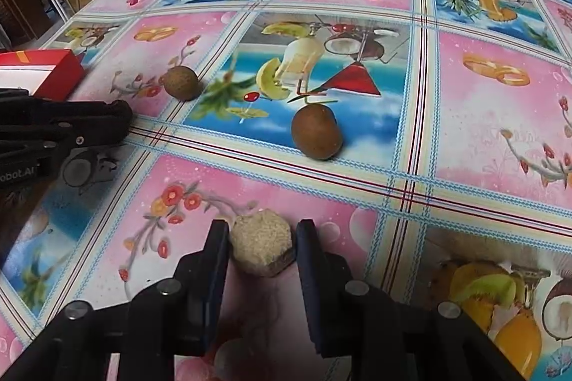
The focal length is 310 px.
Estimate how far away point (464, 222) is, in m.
0.113
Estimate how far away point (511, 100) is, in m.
0.141
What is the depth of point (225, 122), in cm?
17.8
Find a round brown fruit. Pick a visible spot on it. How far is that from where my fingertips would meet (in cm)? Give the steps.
Where the fingertips would meet: at (263, 238), depth ≈ 12.9 cm
Round brown fruit: at (315, 131), depth ≈ 13.7 cm
Forward = object depth − fingertip depth = 13.7 − 12.9 = 0.8 cm
Right of the fingertips ≈ 2.3 cm
Down from the fingertips ≈ -4.6 cm
Total distance = √(forward² + right² + down²) = √(0.8² + 2.3² + (-4.6)²) = 5.2 cm
